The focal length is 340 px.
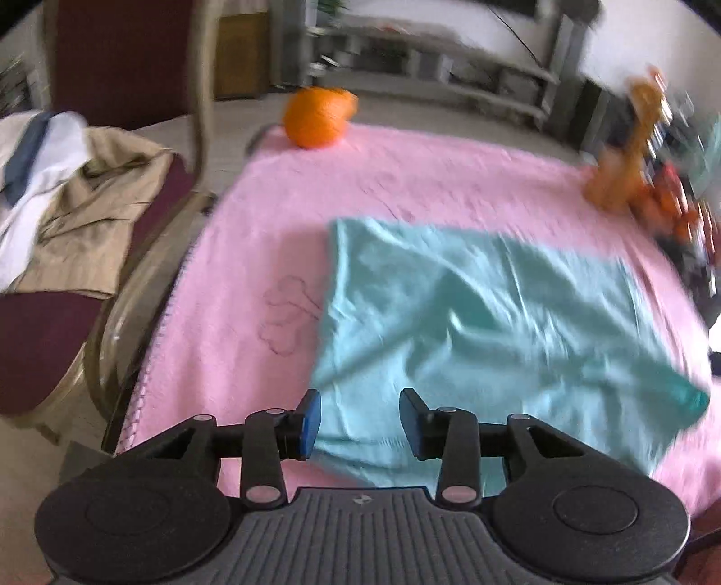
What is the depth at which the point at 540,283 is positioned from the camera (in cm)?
30.0

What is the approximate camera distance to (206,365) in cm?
22.0

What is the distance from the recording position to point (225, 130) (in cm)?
138.9

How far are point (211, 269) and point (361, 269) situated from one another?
13.7cm

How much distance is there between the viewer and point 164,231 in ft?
0.931

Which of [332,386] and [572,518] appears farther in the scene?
[332,386]

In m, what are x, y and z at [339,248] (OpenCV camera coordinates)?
(-0.021, -0.061, 0.284)

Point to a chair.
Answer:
(113, 68)

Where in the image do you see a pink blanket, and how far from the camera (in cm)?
(253,234), 31.3 cm

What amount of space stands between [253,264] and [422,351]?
16.7 centimetres

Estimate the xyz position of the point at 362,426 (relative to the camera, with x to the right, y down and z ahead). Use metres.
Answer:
(-0.001, 0.065, 0.194)

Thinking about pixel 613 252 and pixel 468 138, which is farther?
pixel 468 138

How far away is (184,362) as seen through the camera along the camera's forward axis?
0.220 m

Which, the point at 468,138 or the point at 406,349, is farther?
the point at 468,138

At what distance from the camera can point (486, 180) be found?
0.443 metres

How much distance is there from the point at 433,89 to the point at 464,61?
0.316 metres

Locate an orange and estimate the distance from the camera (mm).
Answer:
(316, 117), 394 mm

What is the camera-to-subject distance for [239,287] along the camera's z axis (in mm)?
270

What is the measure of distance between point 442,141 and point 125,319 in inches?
21.26

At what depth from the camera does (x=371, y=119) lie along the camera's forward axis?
1.575 metres

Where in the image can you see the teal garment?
[487,315]
